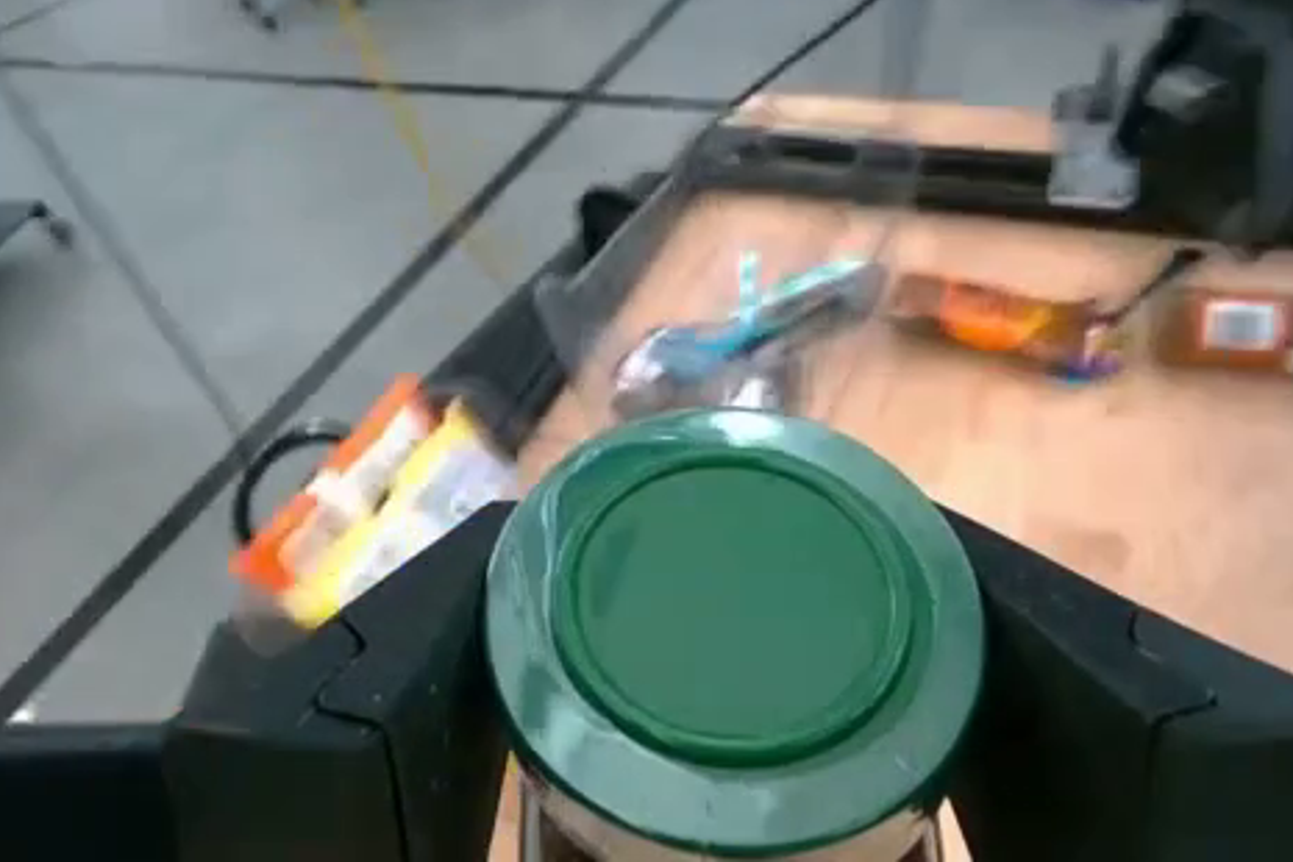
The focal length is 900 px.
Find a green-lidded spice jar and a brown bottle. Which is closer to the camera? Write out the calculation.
Green-lidded spice jar: at (732, 627), depth ~ 7.7 cm
Brown bottle: at (1233, 326), depth ~ 51.3 cm
Depths: 7.7 < 51.3
Closer to the camera: green-lidded spice jar
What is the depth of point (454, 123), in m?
2.878
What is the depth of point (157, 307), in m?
2.305
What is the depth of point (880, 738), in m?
0.071
